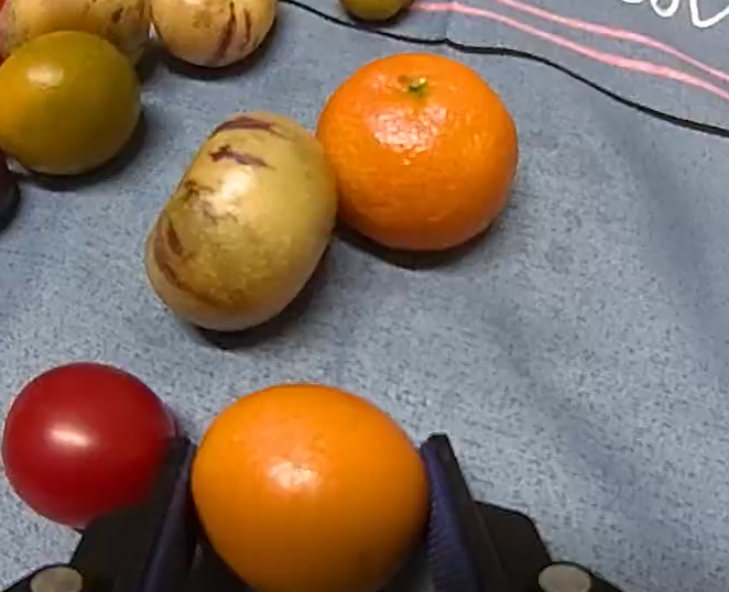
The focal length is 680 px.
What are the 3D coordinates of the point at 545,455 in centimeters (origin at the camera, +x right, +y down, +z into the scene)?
(3.7, 3.2, 13.2)

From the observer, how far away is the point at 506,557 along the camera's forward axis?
86 mm

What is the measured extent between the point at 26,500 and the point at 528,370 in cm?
10.5

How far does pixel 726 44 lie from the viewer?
0.209 m

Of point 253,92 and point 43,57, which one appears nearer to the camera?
point 43,57

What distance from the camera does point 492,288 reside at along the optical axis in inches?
6.13

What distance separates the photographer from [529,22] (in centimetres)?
20.8

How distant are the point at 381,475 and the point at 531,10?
17.6cm

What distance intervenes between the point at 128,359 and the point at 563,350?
0.097 meters

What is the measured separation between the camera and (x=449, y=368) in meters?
0.143

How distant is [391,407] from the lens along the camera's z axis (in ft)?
0.453

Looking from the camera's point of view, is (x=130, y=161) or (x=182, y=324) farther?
(x=130, y=161)

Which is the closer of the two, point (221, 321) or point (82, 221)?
point (221, 321)

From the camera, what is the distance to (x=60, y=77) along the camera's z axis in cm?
14.7

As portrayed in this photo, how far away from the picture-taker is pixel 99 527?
3.53 inches

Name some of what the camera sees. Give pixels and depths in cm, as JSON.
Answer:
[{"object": "red tomato", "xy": [87, 442], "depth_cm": 10.7}, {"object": "orange", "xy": [309, 494], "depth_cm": 9.7}]

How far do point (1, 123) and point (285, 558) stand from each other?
126 mm

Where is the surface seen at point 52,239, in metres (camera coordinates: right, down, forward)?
(-0.078, -0.014, 0.157)
